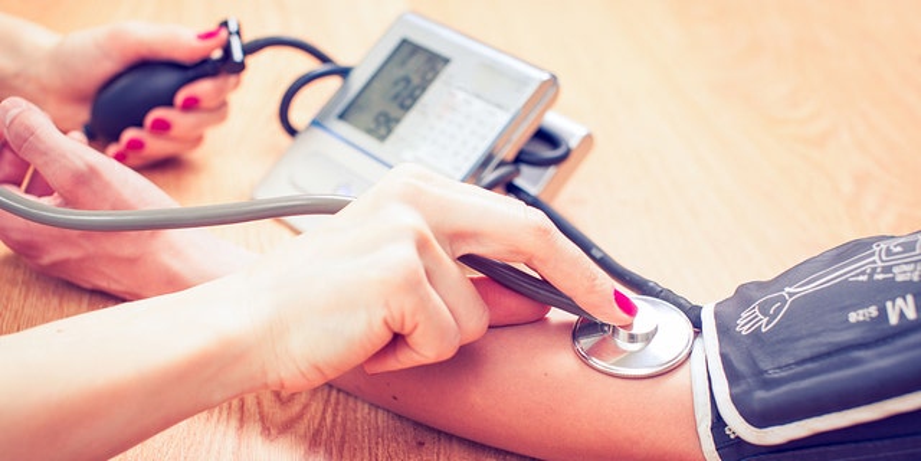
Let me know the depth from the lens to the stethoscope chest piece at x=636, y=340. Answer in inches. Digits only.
19.2
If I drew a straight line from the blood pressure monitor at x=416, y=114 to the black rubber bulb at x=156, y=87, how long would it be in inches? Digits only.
4.8
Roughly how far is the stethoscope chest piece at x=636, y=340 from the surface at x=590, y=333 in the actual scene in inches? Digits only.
0.7
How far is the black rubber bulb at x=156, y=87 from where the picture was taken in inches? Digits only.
23.9
